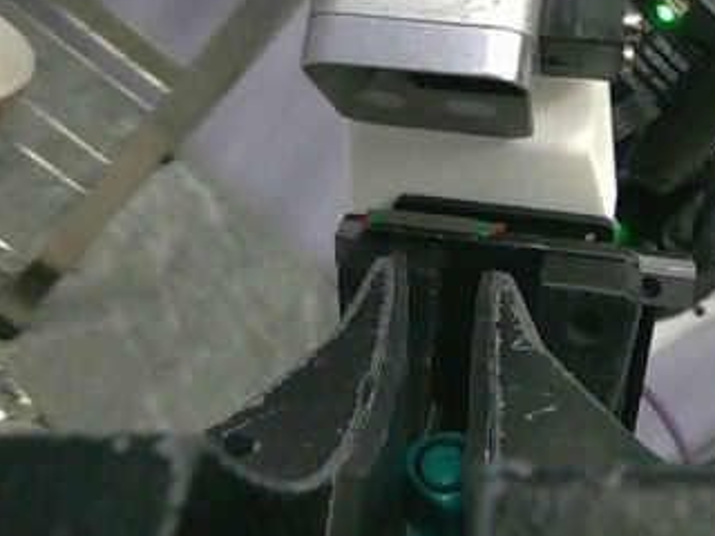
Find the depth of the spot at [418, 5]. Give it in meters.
0.149 meters.

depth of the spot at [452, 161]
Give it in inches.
7.3 inches.

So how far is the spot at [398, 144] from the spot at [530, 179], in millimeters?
29 millimeters.

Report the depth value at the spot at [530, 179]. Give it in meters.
0.183 meters.

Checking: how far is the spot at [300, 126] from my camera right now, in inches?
32.8 inches.

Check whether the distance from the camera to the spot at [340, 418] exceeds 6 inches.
No.

